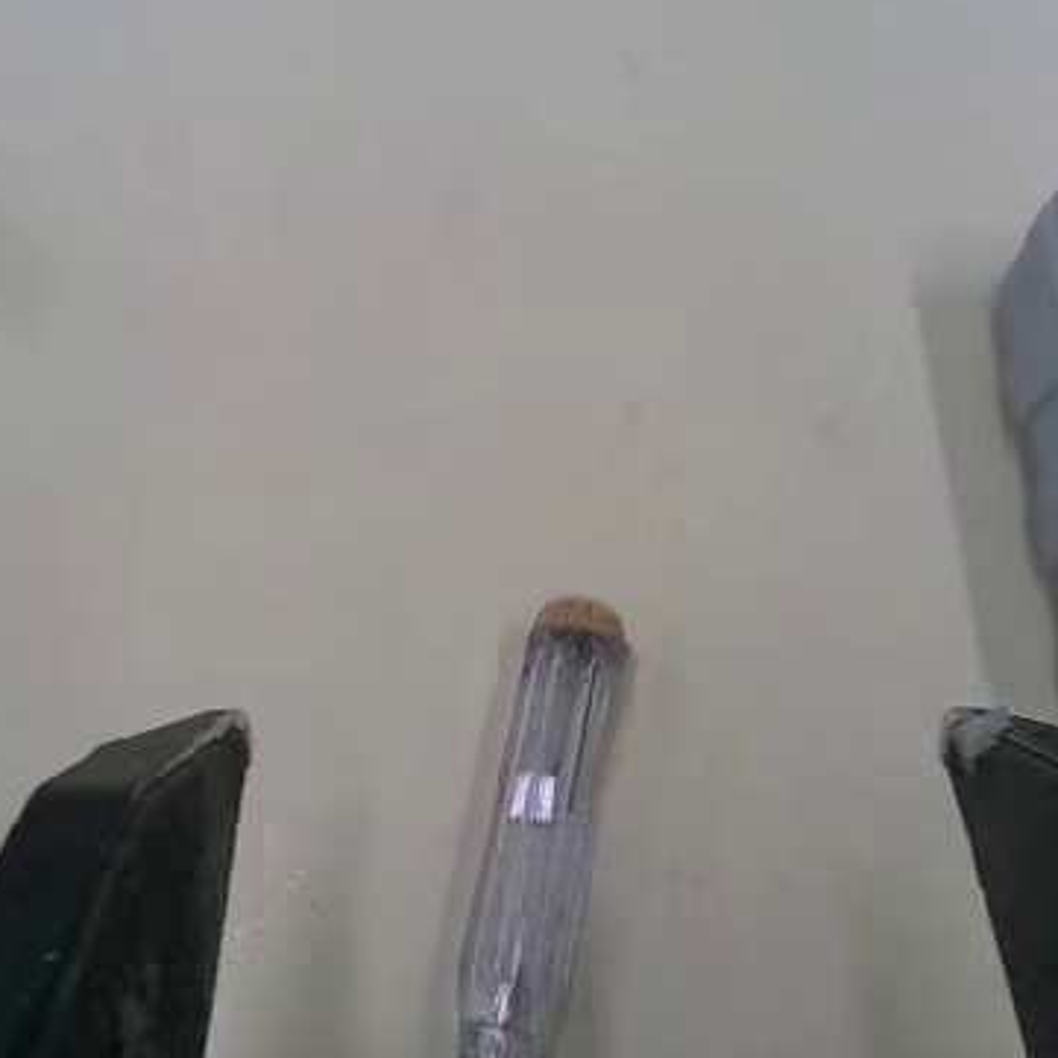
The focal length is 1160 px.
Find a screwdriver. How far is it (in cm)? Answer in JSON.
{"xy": [572, 681], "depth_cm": 15.2}
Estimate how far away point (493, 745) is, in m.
0.15
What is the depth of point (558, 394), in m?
0.18
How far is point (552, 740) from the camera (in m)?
0.15
